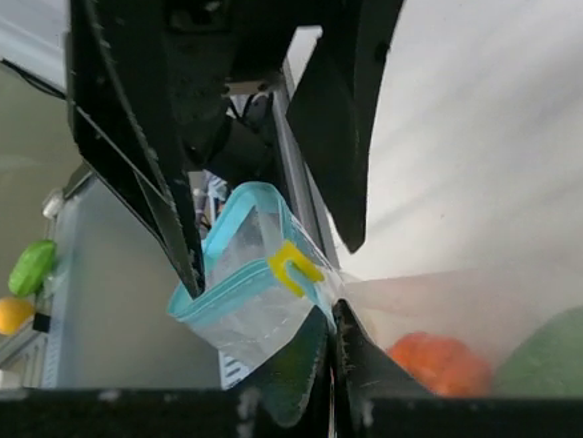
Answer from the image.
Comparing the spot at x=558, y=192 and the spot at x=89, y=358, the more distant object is the spot at x=89, y=358.
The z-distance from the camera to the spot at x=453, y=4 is 49.4 centimetres.
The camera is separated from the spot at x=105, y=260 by 81.3 centimetres.
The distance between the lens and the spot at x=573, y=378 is 28.0 centimetres.
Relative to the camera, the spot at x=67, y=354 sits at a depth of 77.5 centimetres.
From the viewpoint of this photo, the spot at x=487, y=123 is 40.7 centimetres away.
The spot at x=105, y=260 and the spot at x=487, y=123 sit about 61.3 centimetres from each other.
